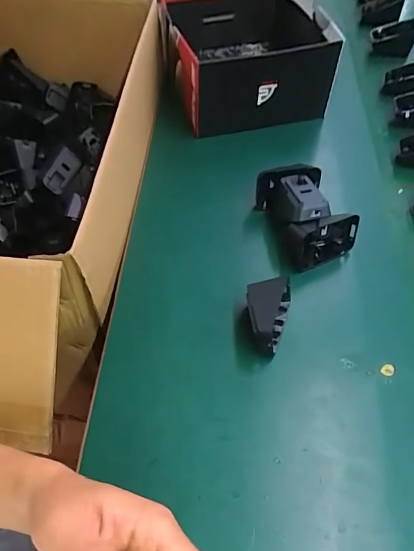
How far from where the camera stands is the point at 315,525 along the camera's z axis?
0.264 m

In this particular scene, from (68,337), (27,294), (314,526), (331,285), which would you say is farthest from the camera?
(331,285)

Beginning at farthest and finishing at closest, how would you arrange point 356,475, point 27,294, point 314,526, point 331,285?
1. point 331,285
2. point 27,294
3. point 356,475
4. point 314,526

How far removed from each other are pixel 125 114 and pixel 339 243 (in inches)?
11.70

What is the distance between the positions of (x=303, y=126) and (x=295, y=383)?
0.416 metres

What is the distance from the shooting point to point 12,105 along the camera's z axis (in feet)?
2.372

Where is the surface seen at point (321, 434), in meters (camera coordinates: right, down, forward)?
(0.095, 0.136, 0.317)

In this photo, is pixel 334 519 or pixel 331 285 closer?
pixel 334 519

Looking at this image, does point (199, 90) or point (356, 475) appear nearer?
point (356, 475)

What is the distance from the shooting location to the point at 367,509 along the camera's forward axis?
0.274 meters

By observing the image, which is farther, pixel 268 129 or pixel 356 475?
pixel 268 129

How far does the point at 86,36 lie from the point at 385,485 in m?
0.782

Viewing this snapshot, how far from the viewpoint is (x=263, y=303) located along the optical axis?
0.374m

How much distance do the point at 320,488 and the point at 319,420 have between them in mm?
58

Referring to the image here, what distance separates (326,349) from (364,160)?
33.1 cm

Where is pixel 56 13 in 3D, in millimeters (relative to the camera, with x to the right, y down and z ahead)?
(-236, -380, 712)

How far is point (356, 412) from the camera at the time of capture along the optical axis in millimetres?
329

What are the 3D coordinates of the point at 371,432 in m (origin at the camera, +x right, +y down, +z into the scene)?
(0.136, 0.134, 0.318)

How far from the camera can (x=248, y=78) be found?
0.576 meters

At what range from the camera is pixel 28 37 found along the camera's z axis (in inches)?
30.43

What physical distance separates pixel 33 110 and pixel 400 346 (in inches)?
25.09

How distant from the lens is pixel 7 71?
71.3 centimetres

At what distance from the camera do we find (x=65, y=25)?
733 millimetres
